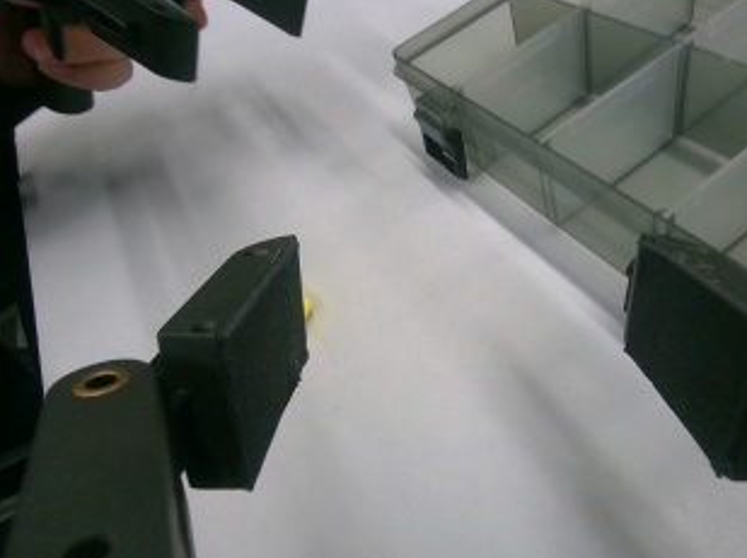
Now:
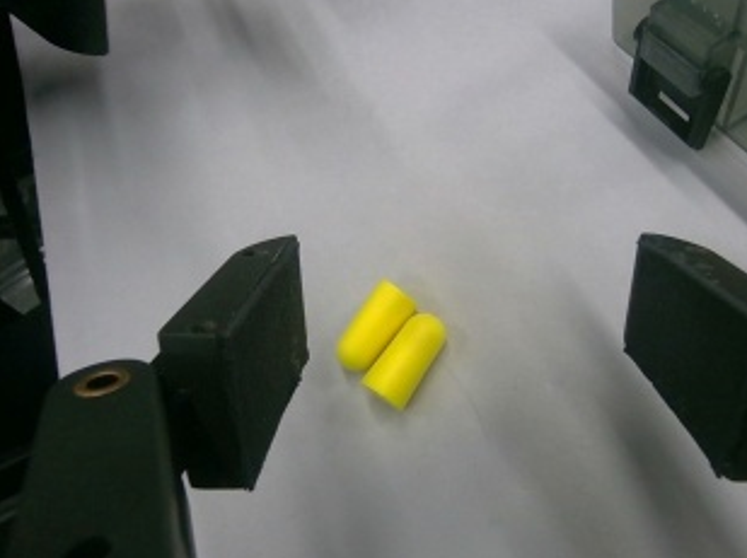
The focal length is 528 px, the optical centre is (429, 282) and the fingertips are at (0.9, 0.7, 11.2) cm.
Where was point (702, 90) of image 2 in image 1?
[448, 142]
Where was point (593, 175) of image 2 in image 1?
[407, 204]
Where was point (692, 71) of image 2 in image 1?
[439, 132]
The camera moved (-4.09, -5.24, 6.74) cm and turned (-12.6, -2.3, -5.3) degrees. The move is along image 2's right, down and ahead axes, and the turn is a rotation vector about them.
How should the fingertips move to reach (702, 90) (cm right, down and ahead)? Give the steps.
Same point in image 1: (448, 142)
Lens distortion: small
With the camera's turn undone = (448, 142) rotated by (12.6, 2.3, 5.3) degrees = (492, 11)
Disparity in x = 492 - 702 = -210 px
Pixels from centre = 492 - 429 = 63 px
Depth = (focal length * move right - pixels from centre * move ahead) / disparity = (528 * (-4.09) - 63 * 6.74) / (-210) = (-2159.52 - 424.62) / (-210) = -2584.14 / (-210) = 12.3 cm
Right of the camera = (x - centre x) * depth / focal length = (702 - 429) * 12.3 / 528 = 6.4 cm
Down from the camera = (y - centre y) * depth / focal length = (90 - 282) * 12.3 / 528 = -4.5 cm
From the fingertips = (right, down, depth) - fingertips = (6.4, -4.5, 12.3) - (0.9, 0.7, 11.2) = (5.5, -5.2, 1.1) cm
Would the fingertips close on that exact spot? no
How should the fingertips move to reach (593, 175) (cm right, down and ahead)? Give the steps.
Same point in image 1: (407, 204)
Lens distortion: small
With the camera's turn undone = (407, 204) rotated by (12.6, 2.3, 5.3) degrees = (441, 79)
Disparity in x = 441 - 593 = -152 px
Pixels from centre = 441 - 429 = 12 px
Depth = (focal length * move right - pixels from centre * move ahead) / disparity = (528 * (-4.09) - 12 * 6.74) / (-152) = (-2159.52 - 80.88) / (-152) = -2240.4 / (-152) = 14.7 cm
Right of the camera = (x - centre x) * depth / focal length = (593 - 429) * 14.7 / 528 = 4.6 cm
Down from the camera = (y - centre y) * depth / focal length = (175 - 282) * 14.7 / 528 = -3.0 cm
From the fingertips = (right, down, depth) - fingertips = (4.6, -3.0, 14.7) - (0.9, 0.7, 11.2) = (3.7, -3.7, 3.5) cm
Would the fingertips close on that exact spot? no
